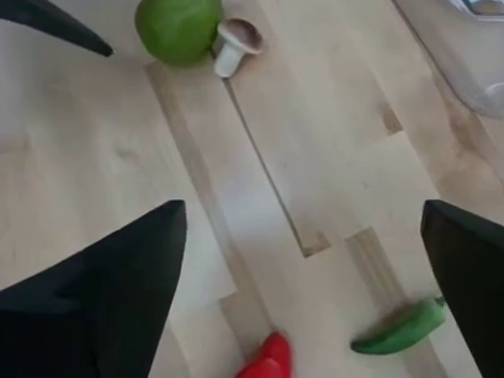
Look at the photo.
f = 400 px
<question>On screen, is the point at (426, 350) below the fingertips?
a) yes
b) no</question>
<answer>a</answer>
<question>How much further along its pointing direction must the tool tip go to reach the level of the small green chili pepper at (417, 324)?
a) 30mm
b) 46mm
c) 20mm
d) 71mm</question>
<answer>d</answer>
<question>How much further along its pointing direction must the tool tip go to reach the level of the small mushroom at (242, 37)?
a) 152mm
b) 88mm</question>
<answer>a</answer>
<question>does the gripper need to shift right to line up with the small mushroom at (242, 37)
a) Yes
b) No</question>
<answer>b</answer>
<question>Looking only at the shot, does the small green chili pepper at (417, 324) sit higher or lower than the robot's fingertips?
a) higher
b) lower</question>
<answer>b</answer>
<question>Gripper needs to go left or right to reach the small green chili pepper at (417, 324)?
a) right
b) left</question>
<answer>a</answer>
